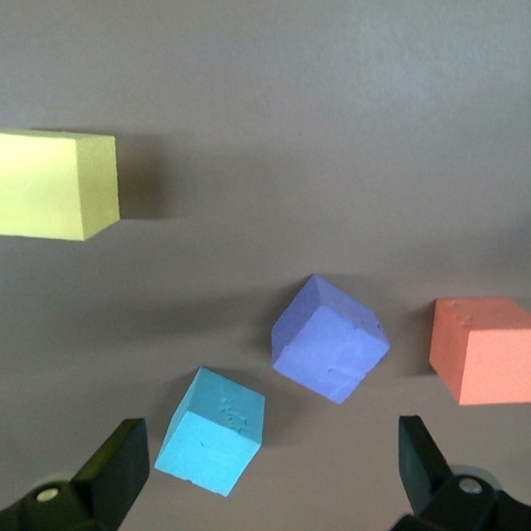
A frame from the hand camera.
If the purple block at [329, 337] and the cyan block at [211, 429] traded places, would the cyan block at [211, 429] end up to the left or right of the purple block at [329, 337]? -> right
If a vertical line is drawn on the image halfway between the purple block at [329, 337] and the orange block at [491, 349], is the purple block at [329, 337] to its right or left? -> left
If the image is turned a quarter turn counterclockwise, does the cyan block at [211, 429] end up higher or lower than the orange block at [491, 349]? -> lower
